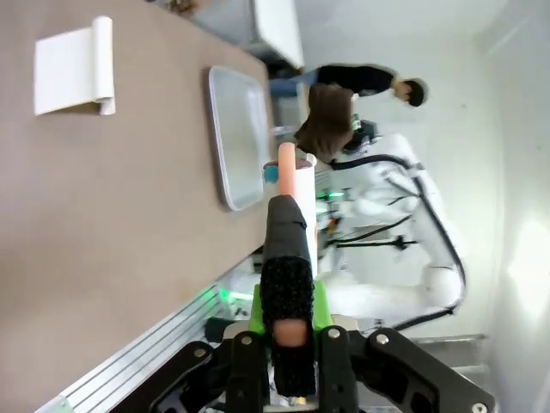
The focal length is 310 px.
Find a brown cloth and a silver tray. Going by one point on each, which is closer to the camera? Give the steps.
Brown cloth: pixel (325, 131), depth ~ 61.1 cm
Silver tray: pixel (237, 102), depth ~ 82.5 cm
Depths: 61.1 < 82.5
Closer to the camera: brown cloth
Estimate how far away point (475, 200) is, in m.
3.183
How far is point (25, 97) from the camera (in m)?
0.267
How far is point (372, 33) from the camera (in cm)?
304.0
